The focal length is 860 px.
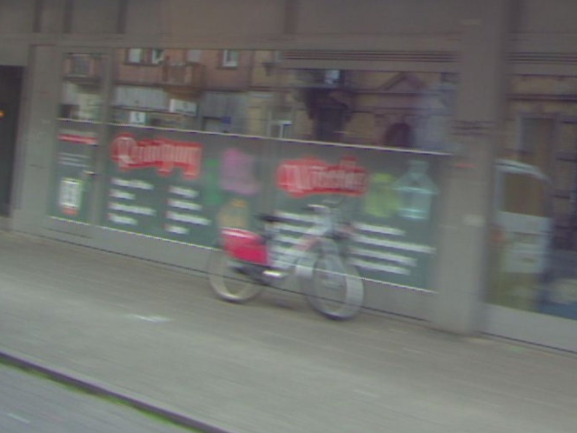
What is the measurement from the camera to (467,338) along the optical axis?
294 inches

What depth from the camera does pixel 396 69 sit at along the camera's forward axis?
829 cm

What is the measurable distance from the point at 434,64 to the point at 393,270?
1924 millimetres

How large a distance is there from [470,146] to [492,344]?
5.63 ft

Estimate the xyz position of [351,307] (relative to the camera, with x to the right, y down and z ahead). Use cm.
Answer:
(62, 86, 856)

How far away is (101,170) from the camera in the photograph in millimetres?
11591

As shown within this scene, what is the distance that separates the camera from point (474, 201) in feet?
24.7

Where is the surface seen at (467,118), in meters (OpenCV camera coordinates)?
(1.60, -0.85, 7.60)

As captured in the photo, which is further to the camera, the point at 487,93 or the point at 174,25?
the point at 174,25

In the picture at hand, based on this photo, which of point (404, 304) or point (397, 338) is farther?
point (404, 304)

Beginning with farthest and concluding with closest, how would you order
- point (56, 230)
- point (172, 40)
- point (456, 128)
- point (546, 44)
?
point (56, 230) → point (172, 40) → point (456, 128) → point (546, 44)

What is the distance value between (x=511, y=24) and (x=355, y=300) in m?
2.81

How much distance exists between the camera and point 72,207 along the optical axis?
11943mm

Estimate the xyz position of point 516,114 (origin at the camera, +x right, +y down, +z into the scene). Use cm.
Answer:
(204, -90, 754)

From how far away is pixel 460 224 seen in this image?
763 centimetres

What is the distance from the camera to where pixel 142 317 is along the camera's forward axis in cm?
770

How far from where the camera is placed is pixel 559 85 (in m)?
7.97

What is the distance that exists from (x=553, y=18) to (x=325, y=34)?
2.65 m

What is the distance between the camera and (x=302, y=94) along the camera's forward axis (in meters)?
9.51

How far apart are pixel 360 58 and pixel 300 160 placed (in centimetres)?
123

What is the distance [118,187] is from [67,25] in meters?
2.38

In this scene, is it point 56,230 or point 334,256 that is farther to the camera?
point 56,230

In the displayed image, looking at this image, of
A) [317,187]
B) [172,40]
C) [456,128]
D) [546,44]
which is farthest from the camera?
[172,40]
